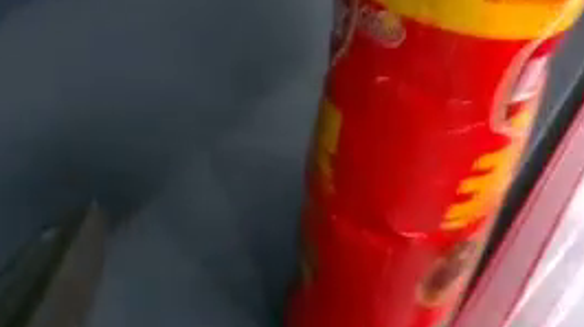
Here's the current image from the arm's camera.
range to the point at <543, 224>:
0.37 meters
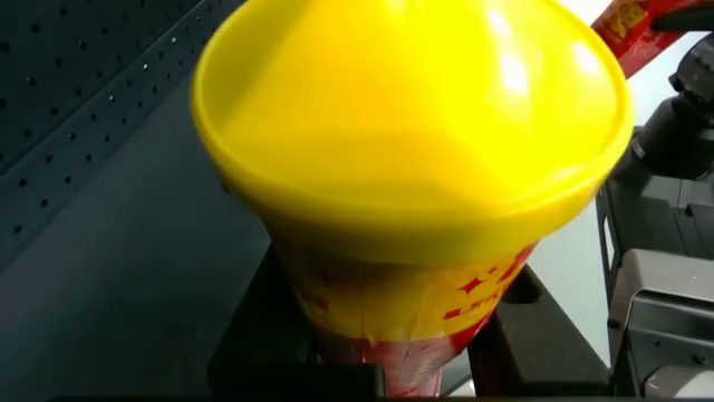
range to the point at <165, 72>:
0.39 meters
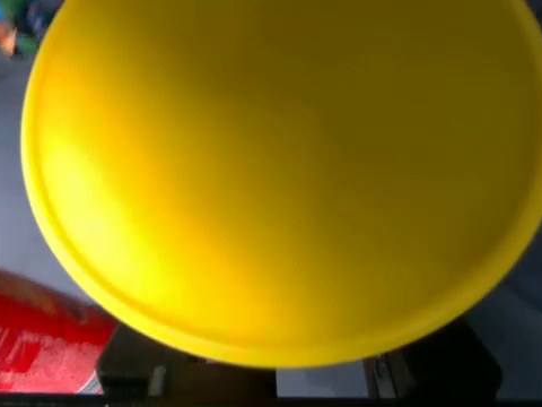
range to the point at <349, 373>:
0.27 meters
